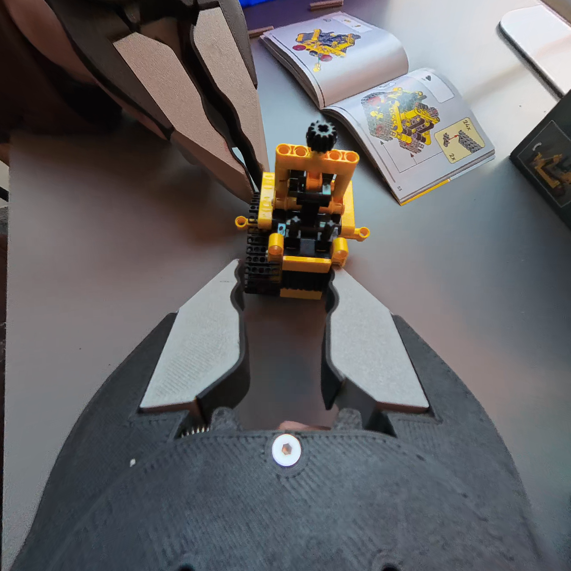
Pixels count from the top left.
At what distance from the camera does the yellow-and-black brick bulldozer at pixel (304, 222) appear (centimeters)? 13.2 cm
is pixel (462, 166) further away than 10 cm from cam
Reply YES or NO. YES
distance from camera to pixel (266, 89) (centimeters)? 22.9 cm
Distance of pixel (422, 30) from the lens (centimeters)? 25.9 cm
